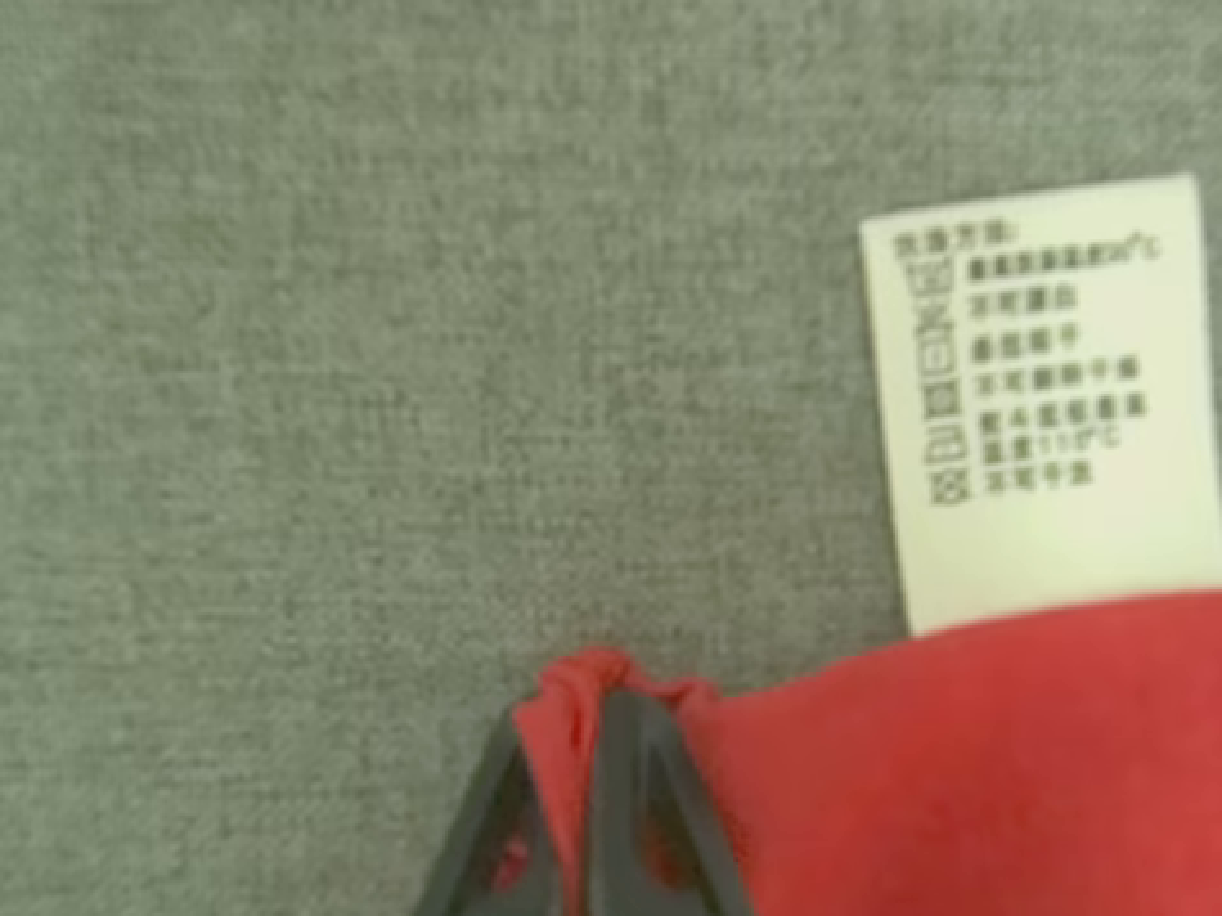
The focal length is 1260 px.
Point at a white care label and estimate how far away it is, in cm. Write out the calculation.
Location: (1032, 292)
Opposite edges: (1027, 195), (1074, 602)
Size in the image = sqrt((1074 - 1027)^2 + (602 - 195)^2) = 410 px
Physical size ≈ 3.0 cm
Depth = focal length * physical size / size in the image = 1260 * 3.0 / 410 = 9.2 cm
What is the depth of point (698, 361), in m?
0.09
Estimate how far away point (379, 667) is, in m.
0.09
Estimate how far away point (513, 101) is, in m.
0.08
